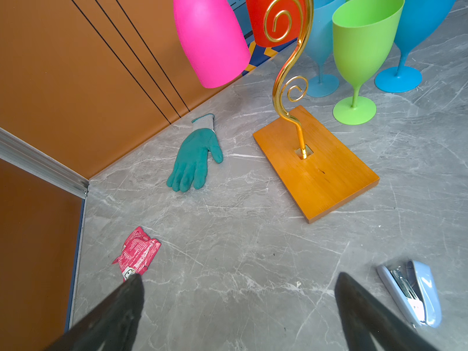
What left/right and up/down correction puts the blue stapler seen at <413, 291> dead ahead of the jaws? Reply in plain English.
To face the blue stapler seen at <413, 291> head-on, the hand should translate 19.2 centimetres to the right and 11.8 centimetres down.
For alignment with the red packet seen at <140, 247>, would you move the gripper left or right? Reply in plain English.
With respect to the fingers, the red packet seen at <140, 247> is located on the left.
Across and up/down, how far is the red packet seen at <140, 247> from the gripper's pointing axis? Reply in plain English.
To center the red packet seen at <140, 247> on the tool axis, the gripper moves 19.1 centimetres to the left and 20.8 centimetres down.
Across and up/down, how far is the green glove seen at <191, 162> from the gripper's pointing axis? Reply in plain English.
Aligning the claw with the green glove seen at <191, 162> in the gripper frame takes 10.7 centimetres to the left and 9.8 centimetres down.
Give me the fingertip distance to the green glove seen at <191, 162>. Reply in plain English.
Measured at the fingertips, my distance to the green glove seen at <191, 162> is 38.3 centimetres.
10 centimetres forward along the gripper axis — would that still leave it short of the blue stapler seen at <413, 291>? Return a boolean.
false
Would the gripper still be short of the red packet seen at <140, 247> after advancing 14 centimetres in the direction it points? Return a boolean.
true
